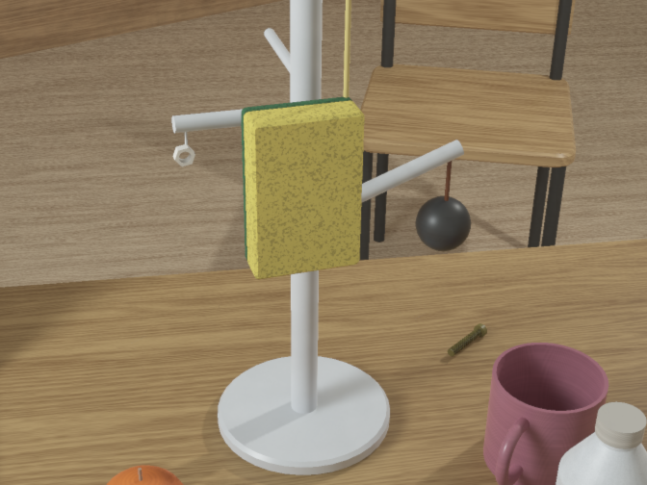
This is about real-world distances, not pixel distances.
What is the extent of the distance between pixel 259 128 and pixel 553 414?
325 mm

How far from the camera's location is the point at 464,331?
1.022 meters

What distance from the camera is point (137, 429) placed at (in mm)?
896

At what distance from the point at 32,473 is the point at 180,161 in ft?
0.952

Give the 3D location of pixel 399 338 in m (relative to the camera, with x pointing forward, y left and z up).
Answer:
(1.012, -0.071, -0.091)

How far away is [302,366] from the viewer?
2.851 ft

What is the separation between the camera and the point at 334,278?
1100mm

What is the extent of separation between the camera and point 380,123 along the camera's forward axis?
7.098 ft

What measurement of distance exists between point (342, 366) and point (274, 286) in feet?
0.539

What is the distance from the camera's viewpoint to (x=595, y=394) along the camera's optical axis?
2.787ft

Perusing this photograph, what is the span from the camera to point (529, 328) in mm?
1028

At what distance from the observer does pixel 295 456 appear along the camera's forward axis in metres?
0.849

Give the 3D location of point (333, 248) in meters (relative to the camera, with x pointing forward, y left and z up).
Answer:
(0.698, -0.007, -0.004)

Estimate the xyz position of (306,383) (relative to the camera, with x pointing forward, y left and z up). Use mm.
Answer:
(878, 14, -116)

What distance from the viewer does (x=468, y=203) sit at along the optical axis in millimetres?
2841
